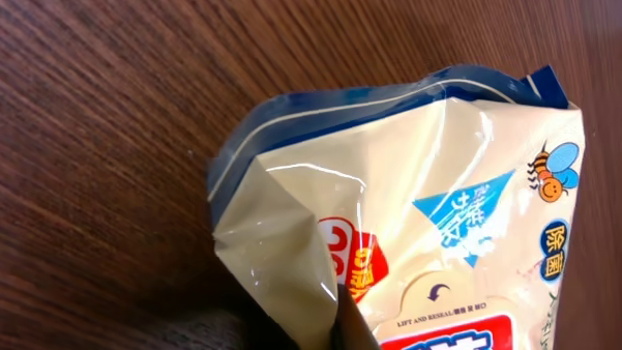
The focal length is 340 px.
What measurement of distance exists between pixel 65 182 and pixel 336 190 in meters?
0.060

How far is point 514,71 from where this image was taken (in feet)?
0.470

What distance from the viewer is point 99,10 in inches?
2.51

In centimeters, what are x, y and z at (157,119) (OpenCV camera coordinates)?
(-3.3, -1.2, 7.3)

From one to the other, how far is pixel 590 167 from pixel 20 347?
279mm

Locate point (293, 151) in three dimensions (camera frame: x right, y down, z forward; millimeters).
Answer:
(-4, -6, 86)

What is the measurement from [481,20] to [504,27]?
0.016 metres

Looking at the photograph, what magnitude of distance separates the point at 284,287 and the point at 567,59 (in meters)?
0.185

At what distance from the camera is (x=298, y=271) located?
0.077 m

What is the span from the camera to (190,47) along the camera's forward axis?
73 mm

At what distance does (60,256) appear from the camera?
0.222ft

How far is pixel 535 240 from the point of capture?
11.8cm

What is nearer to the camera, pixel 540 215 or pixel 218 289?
pixel 218 289

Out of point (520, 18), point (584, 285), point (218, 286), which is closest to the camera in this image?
point (218, 286)

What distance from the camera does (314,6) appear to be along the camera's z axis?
8.7 centimetres

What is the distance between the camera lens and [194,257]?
83 mm

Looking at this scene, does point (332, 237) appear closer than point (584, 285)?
Yes

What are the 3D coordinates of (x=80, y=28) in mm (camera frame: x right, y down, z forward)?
(-43, -27, 63)

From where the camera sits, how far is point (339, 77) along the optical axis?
0.096m

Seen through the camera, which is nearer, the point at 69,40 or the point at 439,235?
the point at 69,40

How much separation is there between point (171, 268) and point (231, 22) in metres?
0.059

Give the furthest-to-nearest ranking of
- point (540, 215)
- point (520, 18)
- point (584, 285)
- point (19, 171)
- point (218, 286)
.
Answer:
1. point (584, 285)
2. point (520, 18)
3. point (540, 215)
4. point (218, 286)
5. point (19, 171)
